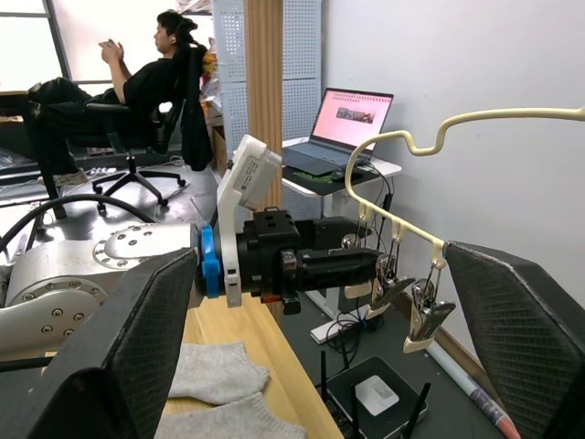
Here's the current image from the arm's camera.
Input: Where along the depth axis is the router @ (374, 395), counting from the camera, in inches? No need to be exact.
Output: 41in.
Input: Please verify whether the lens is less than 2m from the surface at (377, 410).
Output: Yes.
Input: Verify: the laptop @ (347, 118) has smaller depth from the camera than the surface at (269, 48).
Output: No.
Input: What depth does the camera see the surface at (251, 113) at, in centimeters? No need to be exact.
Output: 48cm.
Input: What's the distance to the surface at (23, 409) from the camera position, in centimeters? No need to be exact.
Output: 5cm.
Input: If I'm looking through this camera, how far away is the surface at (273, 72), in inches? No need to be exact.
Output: 18in.
